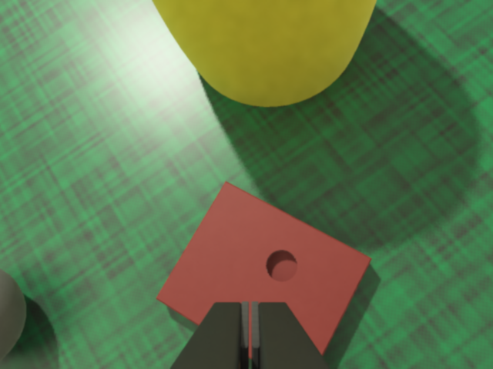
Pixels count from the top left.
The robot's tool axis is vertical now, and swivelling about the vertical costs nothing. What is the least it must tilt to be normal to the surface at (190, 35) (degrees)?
88
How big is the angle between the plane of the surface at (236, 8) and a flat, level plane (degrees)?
90
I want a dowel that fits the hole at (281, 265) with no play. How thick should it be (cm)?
1.1
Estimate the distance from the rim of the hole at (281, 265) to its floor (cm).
0.4
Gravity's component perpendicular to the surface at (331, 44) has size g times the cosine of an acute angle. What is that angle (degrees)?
87
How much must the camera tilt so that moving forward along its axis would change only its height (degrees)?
17
